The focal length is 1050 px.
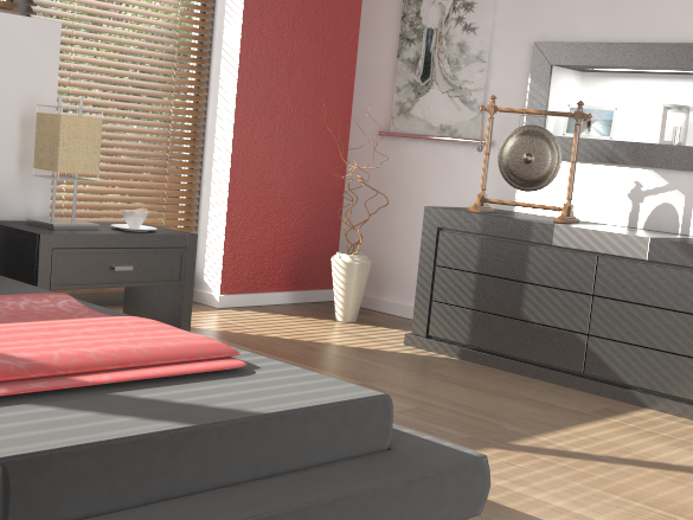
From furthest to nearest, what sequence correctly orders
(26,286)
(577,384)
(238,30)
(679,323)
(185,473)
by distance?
(238,30), (577,384), (679,323), (26,286), (185,473)

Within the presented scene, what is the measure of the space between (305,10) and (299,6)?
1.7 inches

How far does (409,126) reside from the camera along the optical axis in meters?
5.23

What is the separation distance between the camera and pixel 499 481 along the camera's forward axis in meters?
2.75

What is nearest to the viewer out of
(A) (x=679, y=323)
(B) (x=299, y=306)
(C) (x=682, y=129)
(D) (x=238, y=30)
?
(A) (x=679, y=323)

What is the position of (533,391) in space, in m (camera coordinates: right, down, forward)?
(0.69, 0.48, 3.87)

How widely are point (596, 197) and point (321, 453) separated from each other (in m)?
2.74

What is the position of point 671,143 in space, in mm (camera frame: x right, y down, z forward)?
(1375, -492, 4442)

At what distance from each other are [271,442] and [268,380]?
285 mm

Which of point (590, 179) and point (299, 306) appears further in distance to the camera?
point (299, 306)

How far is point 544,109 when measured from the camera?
4.69m

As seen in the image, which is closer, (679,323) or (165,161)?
(679,323)

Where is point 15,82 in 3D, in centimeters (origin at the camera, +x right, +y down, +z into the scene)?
(-126, -68, 402)

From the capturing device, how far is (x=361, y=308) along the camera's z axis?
17.8 feet

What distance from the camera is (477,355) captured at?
4273 mm

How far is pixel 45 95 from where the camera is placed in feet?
13.5

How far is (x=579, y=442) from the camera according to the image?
3214 millimetres

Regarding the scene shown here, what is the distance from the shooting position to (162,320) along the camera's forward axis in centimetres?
428

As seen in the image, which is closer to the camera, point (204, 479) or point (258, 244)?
point (204, 479)

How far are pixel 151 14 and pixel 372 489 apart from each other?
128 inches

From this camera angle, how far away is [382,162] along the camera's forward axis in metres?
4.92

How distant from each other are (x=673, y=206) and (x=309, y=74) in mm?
1939

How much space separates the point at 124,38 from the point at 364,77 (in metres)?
1.31
